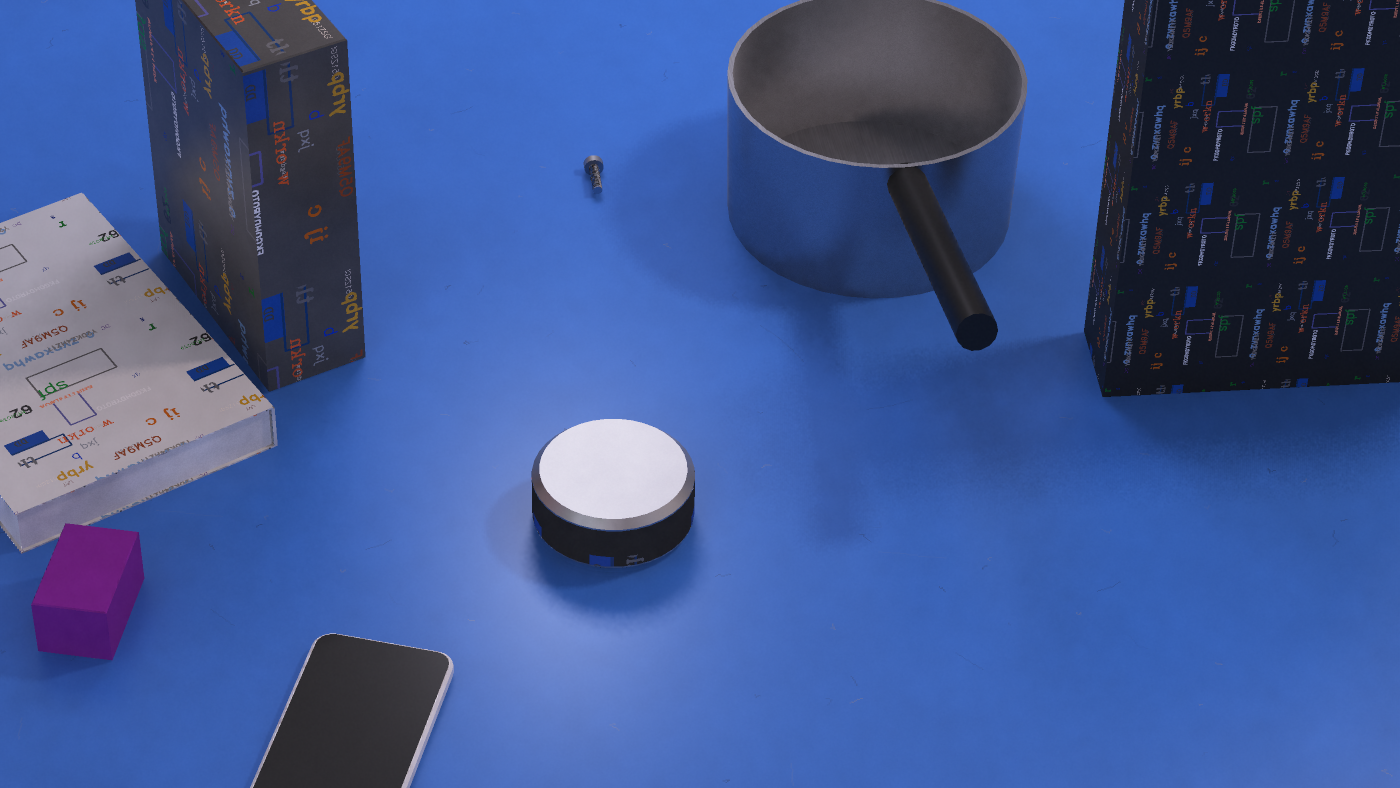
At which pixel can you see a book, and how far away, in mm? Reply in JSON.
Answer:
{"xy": [105, 379], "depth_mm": 1841}

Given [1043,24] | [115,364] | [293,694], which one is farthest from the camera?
[1043,24]

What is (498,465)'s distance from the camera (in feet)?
6.028

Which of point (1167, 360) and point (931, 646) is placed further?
point (1167, 360)

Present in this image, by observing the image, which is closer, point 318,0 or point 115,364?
point 115,364

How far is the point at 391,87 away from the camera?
6.858 feet

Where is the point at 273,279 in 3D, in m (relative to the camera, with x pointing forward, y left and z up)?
(1.830, 0.227, 0.061)

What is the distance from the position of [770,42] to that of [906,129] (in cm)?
11.3

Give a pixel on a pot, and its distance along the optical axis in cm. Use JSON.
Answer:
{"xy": [881, 114], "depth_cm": 206.3}

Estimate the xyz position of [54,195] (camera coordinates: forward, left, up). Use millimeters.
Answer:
(2004, 376, 116)

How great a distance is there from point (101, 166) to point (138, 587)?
36.2 centimetres

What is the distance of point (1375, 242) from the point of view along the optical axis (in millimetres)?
1833

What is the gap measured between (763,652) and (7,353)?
449 millimetres

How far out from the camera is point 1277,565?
5.878 ft

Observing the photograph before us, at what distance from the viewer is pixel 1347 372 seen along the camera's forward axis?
74.55 inches

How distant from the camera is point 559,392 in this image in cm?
188.3

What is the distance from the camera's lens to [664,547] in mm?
1778

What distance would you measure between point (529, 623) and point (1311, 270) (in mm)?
462

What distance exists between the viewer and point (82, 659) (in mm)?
1723
